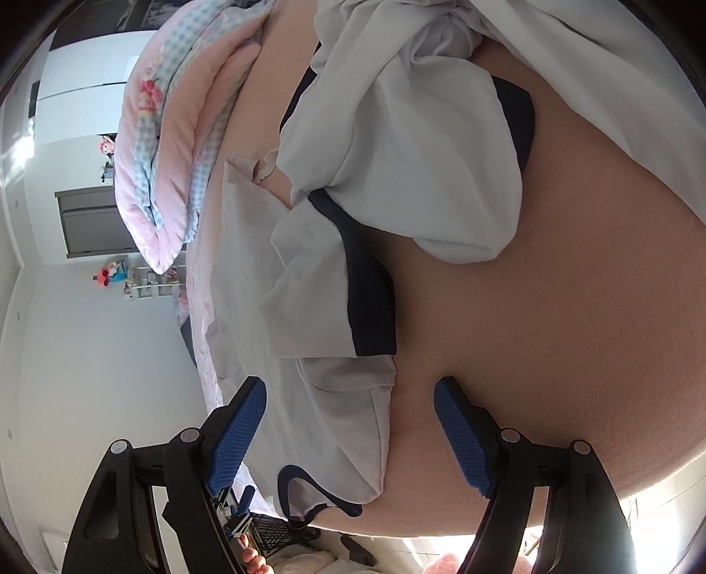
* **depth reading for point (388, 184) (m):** 0.09
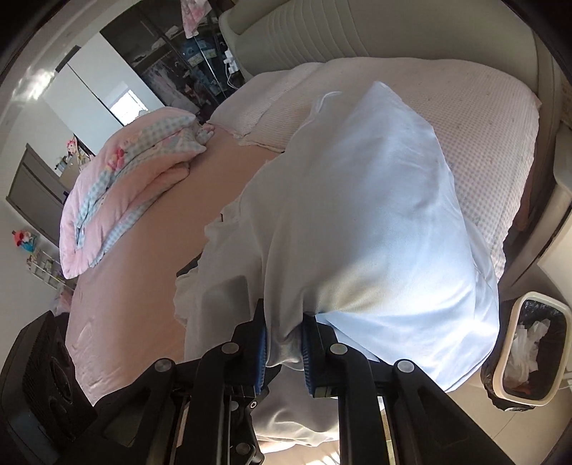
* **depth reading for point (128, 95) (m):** 1.17
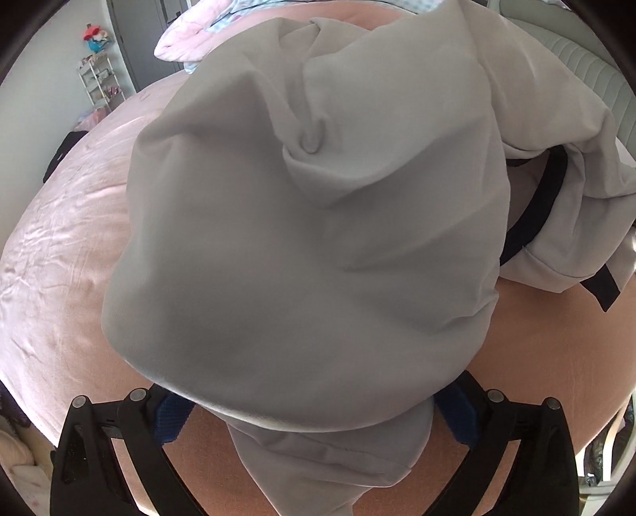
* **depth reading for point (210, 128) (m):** 0.07
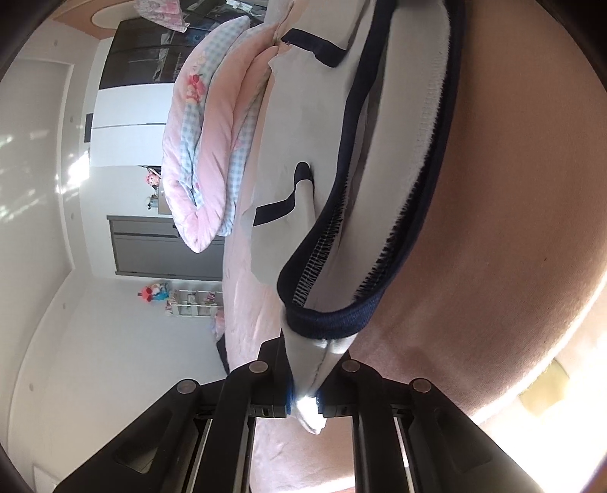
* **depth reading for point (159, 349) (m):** 2.02
